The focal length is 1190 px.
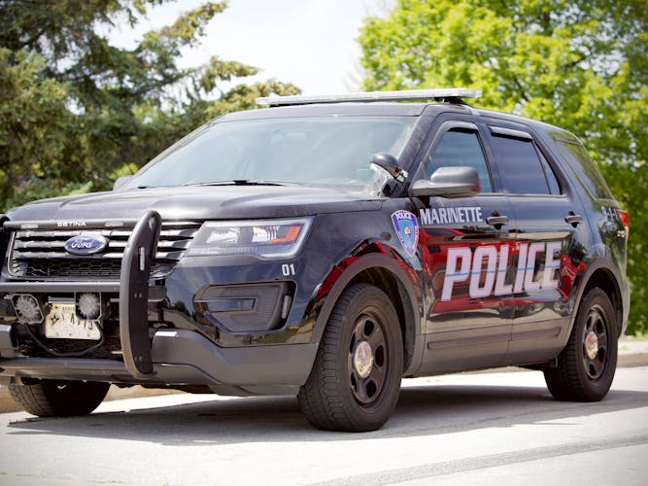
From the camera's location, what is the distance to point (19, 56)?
2214cm

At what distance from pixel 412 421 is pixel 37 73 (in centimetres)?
1600

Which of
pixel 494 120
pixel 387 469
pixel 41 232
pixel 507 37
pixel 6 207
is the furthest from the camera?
pixel 507 37

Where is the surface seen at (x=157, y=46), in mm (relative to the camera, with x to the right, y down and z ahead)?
(-3778, -4475, 27023)

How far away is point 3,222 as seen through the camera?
679cm

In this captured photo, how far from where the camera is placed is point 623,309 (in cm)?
969

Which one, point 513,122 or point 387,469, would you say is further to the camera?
point 513,122

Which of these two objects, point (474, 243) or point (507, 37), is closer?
point (474, 243)

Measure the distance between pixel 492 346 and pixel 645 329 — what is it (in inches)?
1139

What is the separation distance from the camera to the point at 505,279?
315 inches

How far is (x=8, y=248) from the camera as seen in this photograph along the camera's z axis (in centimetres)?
673

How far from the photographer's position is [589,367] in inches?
364

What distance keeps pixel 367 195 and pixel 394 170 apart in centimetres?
28

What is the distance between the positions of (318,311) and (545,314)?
9.00ft

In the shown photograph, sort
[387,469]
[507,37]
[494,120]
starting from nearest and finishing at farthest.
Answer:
[387,469]
[494,120]
[507,37]

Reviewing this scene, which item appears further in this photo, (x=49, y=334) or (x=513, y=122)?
(x=513, y=122)

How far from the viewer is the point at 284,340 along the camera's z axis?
6184 mm

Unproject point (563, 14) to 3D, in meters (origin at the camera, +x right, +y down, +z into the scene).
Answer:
(7.24, -6.90, 35.80)

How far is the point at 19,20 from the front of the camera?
23.9m

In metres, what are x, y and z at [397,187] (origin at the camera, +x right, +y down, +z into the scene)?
(0.44, -0.33, 7.11)

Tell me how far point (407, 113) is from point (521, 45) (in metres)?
27.5

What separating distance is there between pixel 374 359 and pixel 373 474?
1510 mm

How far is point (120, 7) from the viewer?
978 inches
